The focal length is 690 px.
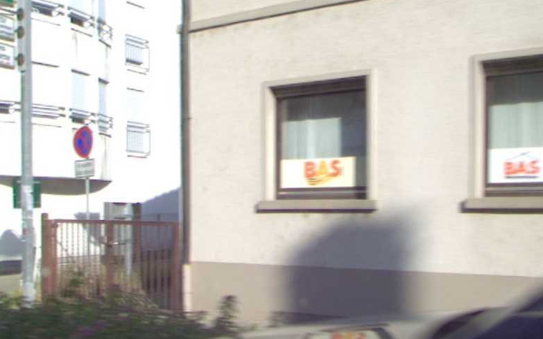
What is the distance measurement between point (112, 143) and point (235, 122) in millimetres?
13429

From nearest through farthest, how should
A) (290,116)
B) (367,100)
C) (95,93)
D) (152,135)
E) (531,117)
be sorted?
1. (531,117)
2. (367,100)
3. (290,116)
4. (95,93)
5. (152,135)

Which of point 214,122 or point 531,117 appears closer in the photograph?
point 531,117

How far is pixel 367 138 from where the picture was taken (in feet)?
28.4

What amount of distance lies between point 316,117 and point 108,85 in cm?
1399

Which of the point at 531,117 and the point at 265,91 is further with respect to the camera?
the point at 265,91

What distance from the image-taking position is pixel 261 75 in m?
8.93

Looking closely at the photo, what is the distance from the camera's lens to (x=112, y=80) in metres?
21.8

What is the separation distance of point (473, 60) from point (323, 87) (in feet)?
6.18

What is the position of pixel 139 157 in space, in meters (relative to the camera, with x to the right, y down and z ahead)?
(-4.41, -0.36, 22.89)

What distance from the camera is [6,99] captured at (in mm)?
18028

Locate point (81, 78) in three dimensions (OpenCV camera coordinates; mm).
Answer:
(-5528, -2509, 20056)

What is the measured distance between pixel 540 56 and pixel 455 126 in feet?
3.51

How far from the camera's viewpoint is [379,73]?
8077mm

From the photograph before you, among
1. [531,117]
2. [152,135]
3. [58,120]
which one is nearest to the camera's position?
[531,117]

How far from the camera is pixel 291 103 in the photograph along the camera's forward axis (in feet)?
30.3

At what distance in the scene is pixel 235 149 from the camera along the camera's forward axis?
914 centimetres

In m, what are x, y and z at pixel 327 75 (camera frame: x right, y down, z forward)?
(0.67, -1.08, 8.42)

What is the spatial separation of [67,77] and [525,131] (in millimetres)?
14627

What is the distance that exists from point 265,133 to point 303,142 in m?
0.58

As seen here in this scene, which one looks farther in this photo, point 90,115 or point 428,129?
point 90,115

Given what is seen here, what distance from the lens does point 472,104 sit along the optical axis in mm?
7462

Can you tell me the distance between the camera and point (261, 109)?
352 inches
